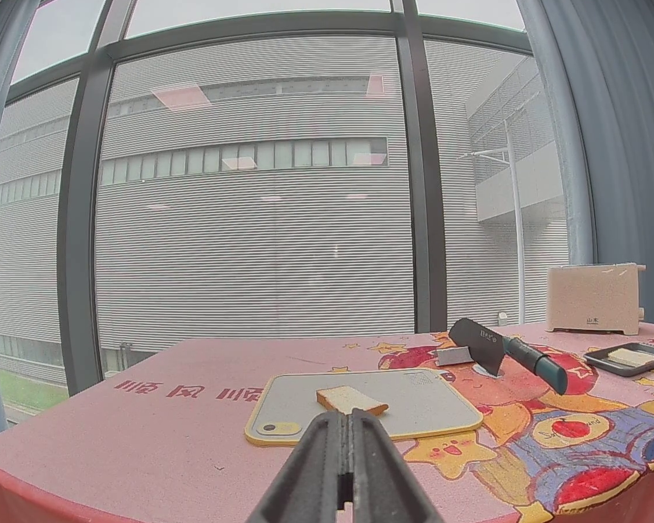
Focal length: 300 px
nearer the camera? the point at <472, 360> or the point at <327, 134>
the point at <472, 360>
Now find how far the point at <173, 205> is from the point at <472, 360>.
around 44.3 inches
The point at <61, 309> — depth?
around 39.6 inches
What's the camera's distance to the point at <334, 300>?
around 43.0 inches
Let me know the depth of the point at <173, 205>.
around 43.9 inches
